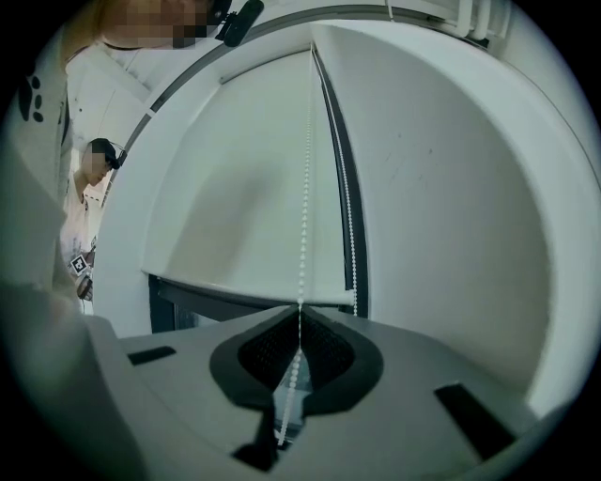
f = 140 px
what is distance between the spot at pixel (x=260, y=351) and the roller blind at (x=235, y=188)
Give it in centimeters. Round it. Use a full sentence.
The roller blind at (x=235, y=188) lies at a distance from the spot at pixel (x=260, y=351) of about 32 centimetres.

Tell me the distance from the camera to the roller blind at (x=235, y=188). Give it in centimeters. Round it. Use a full sentence.
Relative to the camera, the roller blind at (x=235, y=188) sits at a depth of 30 centimetres.

Tell me the distance between the spot at pixel (x=231, y=145) and the spot at pixel (x=234, y=179). Give it in centimeters. Round it. Use a full sentence.
The estimated distance from the spot at pixel (x=234, y=179) to the spot at pixel (x=231, y=145) is 15 centimetres.

The spot at pixel (x=231, y=145): less than 20 centimetres from camera? (Y/N)
N.

